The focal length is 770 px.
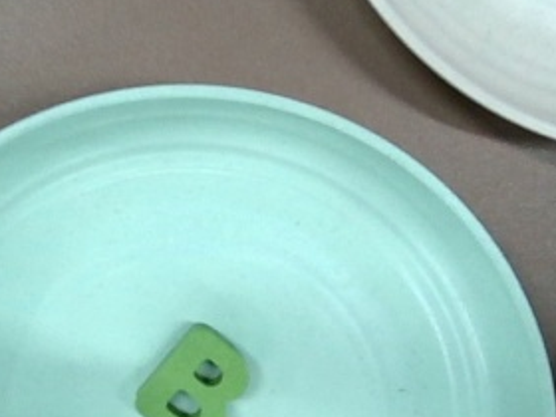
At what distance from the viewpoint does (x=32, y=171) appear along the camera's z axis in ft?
0.646

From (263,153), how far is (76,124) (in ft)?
0.160

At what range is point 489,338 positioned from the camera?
210mm

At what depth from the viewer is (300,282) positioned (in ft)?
0.710

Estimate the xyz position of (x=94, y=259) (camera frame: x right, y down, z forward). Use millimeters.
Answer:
(-51, 14, 211)

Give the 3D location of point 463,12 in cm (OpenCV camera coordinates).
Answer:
(4.9, -5.1, 21.2)

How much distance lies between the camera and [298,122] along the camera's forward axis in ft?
0.644

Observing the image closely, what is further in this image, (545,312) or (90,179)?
(545,312)

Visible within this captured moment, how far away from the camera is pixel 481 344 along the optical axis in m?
0.212

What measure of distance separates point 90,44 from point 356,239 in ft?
0.299

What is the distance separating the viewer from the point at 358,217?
211 mm

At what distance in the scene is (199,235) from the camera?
213 mm

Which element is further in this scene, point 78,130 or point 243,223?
point 243,223

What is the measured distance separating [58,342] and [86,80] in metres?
0.074

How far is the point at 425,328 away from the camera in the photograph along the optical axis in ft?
0.709

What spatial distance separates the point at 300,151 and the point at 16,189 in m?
0.075

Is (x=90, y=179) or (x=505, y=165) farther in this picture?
(x=505, y=165)

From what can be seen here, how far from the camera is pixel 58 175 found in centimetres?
20.0

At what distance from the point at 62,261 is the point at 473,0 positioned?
0.132 metres

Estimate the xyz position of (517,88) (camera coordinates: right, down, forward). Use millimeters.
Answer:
(62, -31, 209)

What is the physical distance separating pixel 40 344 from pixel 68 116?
0.068 meters
